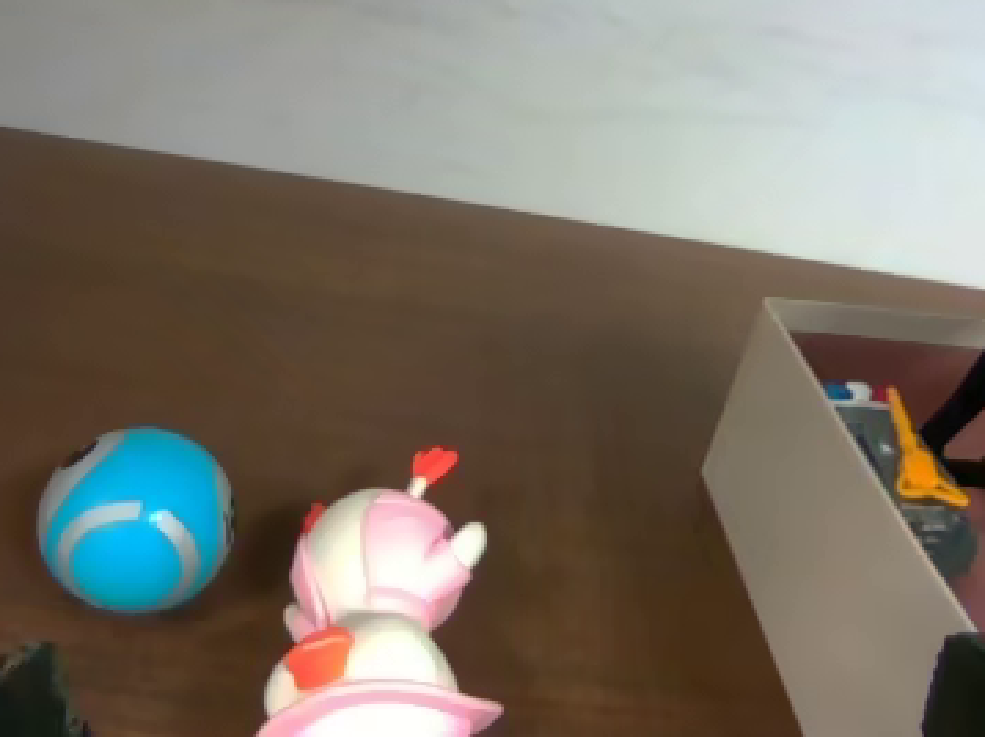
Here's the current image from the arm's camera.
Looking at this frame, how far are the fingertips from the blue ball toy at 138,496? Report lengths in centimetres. 20.3
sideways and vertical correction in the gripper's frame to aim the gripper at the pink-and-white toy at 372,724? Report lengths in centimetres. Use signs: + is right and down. -3.5, 10.9
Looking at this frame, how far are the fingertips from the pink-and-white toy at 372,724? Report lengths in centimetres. 14.8
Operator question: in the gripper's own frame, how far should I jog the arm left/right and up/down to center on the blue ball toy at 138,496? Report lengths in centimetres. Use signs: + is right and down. -11.1, 7.8
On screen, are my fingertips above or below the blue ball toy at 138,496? below
